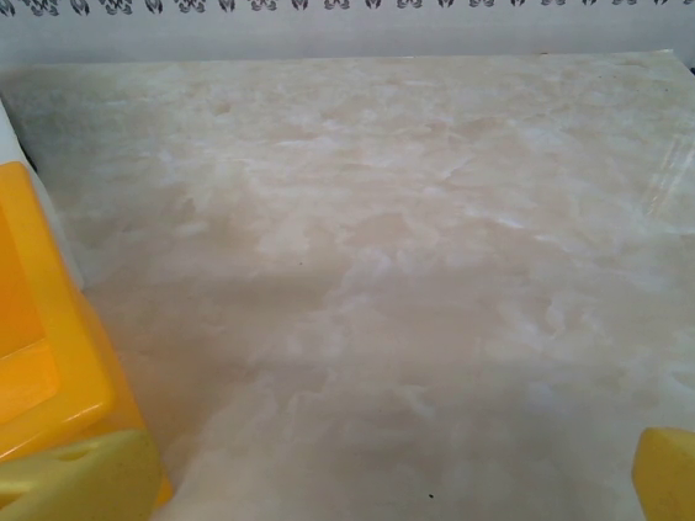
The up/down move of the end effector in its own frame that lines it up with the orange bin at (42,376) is 56 mm down.
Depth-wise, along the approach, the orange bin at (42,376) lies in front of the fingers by 94 mm.
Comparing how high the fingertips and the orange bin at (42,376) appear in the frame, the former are lower.
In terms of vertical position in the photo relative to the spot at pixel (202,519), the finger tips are further up.
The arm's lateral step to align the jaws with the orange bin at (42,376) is 148 mm left.
